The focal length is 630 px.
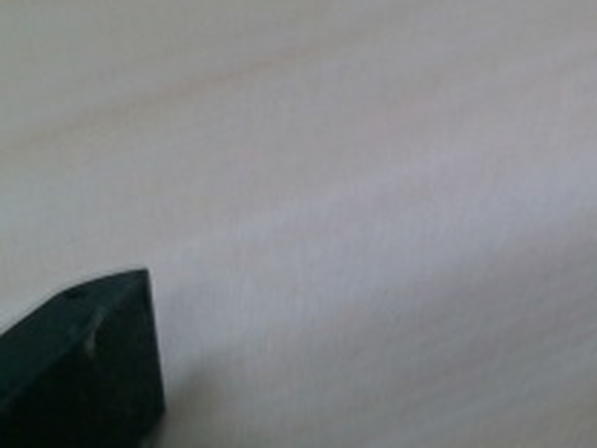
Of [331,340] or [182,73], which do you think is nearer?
[331,340]

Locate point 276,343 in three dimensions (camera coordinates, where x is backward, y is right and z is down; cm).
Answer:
(-10.8, -0.3, 2.1)

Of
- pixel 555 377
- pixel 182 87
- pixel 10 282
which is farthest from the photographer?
pixel 182 87

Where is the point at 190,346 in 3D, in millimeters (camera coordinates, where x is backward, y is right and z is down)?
(-110, -18, 21)

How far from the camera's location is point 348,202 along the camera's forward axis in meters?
0.12

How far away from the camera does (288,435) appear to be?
0.10m

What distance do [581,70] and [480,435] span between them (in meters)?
0.08

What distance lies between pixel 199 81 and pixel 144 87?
0.039 ft

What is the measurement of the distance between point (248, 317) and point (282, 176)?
1.20 inches

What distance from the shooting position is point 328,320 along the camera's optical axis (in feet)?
0.36

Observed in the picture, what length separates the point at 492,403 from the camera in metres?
0.10

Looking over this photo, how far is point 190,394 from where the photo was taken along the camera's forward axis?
0.11m

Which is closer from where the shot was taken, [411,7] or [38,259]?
[38,259]

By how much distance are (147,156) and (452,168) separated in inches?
2.42

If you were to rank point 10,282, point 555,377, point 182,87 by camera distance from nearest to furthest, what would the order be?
point 555,377, point 10,282, point 182,87

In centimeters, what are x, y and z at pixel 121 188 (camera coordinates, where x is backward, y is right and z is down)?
(-13.0, -3.4, -0.7)

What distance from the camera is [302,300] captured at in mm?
112

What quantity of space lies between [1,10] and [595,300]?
150mm

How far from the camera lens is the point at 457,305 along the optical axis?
0.350 feet

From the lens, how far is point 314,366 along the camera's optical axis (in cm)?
10.5

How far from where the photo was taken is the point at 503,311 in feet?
0.34

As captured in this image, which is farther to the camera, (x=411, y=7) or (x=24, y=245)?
(x=411, y=7)
